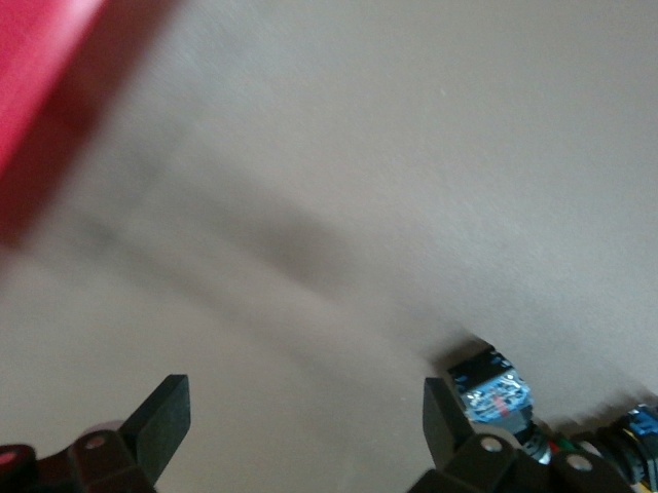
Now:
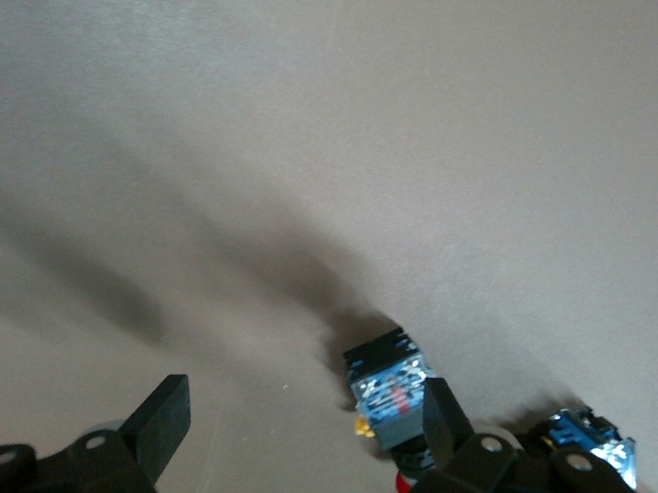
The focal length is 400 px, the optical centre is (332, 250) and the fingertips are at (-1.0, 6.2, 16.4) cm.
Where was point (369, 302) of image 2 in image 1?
[465, 329]
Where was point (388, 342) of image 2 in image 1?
[484, 360]
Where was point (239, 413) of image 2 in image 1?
[366, 421]
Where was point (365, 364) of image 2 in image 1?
[469, 379]
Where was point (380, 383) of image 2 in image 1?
[484, 394]
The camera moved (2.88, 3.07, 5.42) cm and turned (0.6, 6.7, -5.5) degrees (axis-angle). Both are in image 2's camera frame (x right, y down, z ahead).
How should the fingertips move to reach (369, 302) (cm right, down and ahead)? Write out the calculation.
Match in image 1: (465, 329)
Lens distortion: small
With the camera's turn undone = (465, 329) rotated by (-0.6, -6.7, 5.5) degrees = (407, 341)
Parallax in y = 341 − 302 = 39 px
Pixels from centre = 341 − 250 = 91 px
Depth = (focal length × move down − pixels from centre × move ahead) ÷ parallax = (400 × 3.07 − 91 × 5.42) ÷ 39 = (1228 − 493.22) ÷ 39 = 734.78 ÷ 39 = 18.8 cm
Right of the camera = (x − centre x) × depth ÷ focal length = (369 − 332) × 18.8 ÷ 400 = 1.7 cm
Down from the camera = (y − centre y) × depth ÷ focal length = (302 − 250) × 18.8 ÷ 400 = 2.4 cm
From the fingertips = (right, down, depth) − fingertips = (1.7, 2.4, 18.8) − (-1.0, 6.2, 16.4) = (2.7, -3.8, 2.4) cm
Would closing now pinch that exact spot? no
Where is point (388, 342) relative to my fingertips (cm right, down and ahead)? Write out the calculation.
Match in image 1: (484, 360)
Lens distortion: small
With the camera's turn undone = (484, 360) rotated by (-0.6, -6.7, 5.5) degrees = (422, 372)
Parallax in x = 422 − 388 = 34 px
Pixels from centre = 422 − 332 = 90 px
Depth = (focal length × move right − pixels from centre × move ahead) ÷ parallax = (400 × 2.88 − 90 × 5.42) ÷ 34 = (1152 − 487.8) ÷ 34 = 664.2 ÷ 34 = 19.5 cm
Right of the camera = (x − centre x) × depth ÷ focal length = (388 − 332) × 19.5 ÷ 400 = 2.7 cm
Down from the camera = (y − centre y) × depth ÷ focal length = (342 − 250) × 19.5 ÷ 400 = 4.5 cm
From the fingertips = (right, down, depth) − fingertips = (2.7, 4.5, 19.5) − (-1.0, 6.2, 16.4) = (3.7, -1.7, 3.1) cm
Would closing now pinch that exact spot? no
